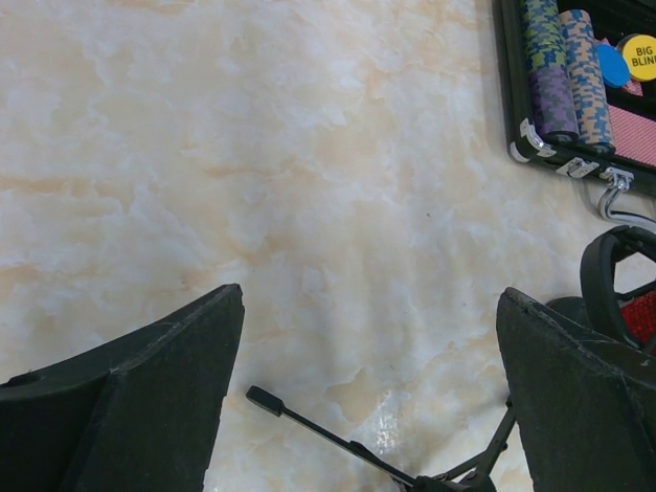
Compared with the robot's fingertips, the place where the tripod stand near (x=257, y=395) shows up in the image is lower.
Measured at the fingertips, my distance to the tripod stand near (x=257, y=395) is 139 mm.
